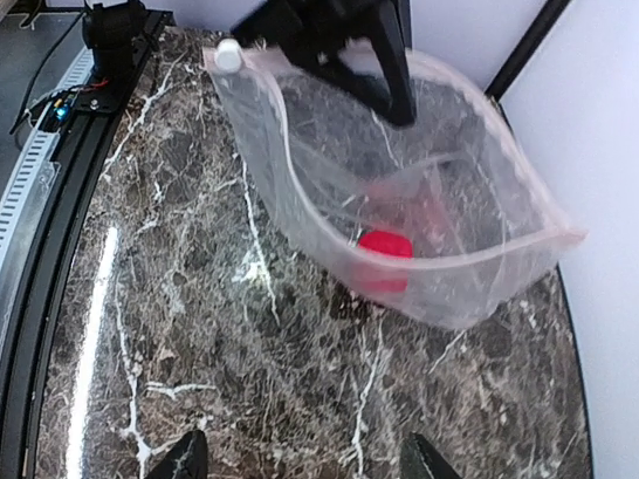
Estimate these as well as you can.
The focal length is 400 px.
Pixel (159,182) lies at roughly 18.6 inches from the camera.
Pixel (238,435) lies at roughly 14.1 inches from the camera.
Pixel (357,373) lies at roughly 16.7 inches from the camera.
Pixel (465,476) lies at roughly 15.4 inches from the camera.
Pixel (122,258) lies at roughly 16.2 inches from the camera.
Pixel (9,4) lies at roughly 20.8 inches from the camera.
